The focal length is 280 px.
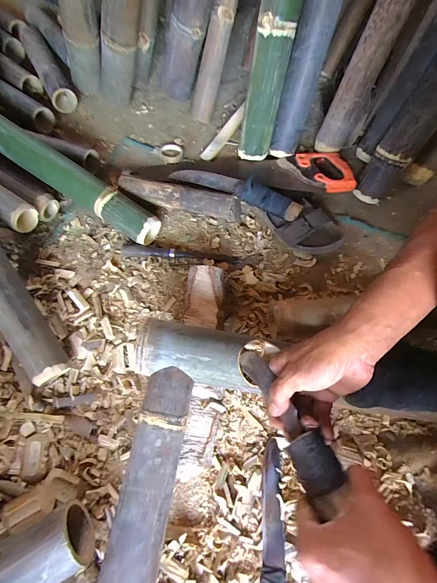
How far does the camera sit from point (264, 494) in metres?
0.431

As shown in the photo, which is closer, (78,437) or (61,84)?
(78,437)

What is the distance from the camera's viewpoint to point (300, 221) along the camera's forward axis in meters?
0.544

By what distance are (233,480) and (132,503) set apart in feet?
0.557

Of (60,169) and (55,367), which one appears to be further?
(60,169)

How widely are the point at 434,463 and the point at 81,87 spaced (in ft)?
3.534

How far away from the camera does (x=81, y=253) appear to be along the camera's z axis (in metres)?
0.580

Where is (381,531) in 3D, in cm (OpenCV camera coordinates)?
(12.6, 18.6, 21.9)

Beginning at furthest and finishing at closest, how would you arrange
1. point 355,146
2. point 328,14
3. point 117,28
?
point 355,146, point 117,28, point 328,14

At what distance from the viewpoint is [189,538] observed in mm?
408

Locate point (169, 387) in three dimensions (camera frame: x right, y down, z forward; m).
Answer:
(-0.066, 0.128, 0.379)

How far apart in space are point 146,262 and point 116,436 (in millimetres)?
314

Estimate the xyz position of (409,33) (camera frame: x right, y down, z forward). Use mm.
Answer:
(348, -469, 513)

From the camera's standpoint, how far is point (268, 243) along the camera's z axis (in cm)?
59.1

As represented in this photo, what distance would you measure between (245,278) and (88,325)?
30.7cm

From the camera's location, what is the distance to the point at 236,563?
40.2cm

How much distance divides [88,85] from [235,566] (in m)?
1.013

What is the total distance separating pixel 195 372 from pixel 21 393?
31.4cm

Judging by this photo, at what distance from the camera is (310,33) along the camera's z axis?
498 mm

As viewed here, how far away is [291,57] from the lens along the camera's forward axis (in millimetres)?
532

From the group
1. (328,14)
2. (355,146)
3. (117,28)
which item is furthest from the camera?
(355,146)

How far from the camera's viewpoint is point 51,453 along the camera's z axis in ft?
1.453

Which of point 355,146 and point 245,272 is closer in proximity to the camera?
point 245,272
